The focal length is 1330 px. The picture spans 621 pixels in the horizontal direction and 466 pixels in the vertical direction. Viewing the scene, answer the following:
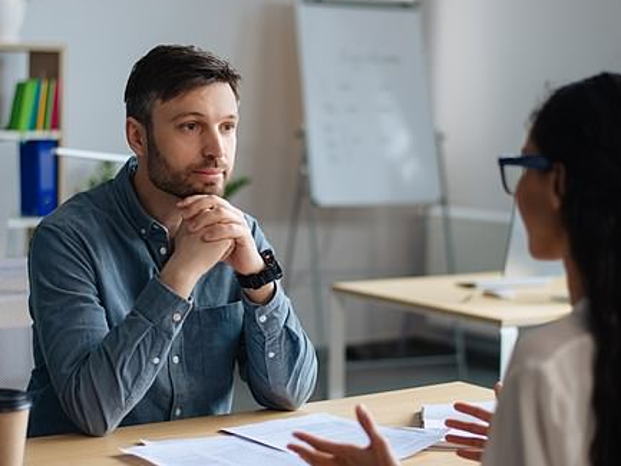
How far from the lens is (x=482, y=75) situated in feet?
22.3

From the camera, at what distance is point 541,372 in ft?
4.31

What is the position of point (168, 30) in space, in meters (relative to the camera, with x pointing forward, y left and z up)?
(6.02, 0.64, 0.92)

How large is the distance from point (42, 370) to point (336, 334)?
7.44ft

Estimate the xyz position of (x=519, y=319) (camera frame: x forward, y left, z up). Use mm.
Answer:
(3886, -610, -251)

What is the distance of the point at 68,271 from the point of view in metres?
2.19

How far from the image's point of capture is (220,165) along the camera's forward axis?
2286mm

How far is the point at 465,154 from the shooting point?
691 cm

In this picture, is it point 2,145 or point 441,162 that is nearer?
point 2,145

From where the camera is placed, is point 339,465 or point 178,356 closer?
point 339,465

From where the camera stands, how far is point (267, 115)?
6.40m

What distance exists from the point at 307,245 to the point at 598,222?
5.27 m

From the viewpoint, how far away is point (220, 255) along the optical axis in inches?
85.1

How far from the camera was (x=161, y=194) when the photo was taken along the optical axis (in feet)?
7.66

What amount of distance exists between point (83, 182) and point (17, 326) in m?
3.28

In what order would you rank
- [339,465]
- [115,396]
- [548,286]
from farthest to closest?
[548,286], [115,396], [339,465]

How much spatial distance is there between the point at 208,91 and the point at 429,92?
4.43 meters

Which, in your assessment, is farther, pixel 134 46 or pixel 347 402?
pixel 134 46

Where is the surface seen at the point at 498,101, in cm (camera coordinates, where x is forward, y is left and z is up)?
(670, -95, 66)

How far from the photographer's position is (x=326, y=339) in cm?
671

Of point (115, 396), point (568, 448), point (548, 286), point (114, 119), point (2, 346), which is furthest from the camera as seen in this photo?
point (114, 119)

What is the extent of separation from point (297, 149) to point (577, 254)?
5.17 meters

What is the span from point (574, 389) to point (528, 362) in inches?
2.1
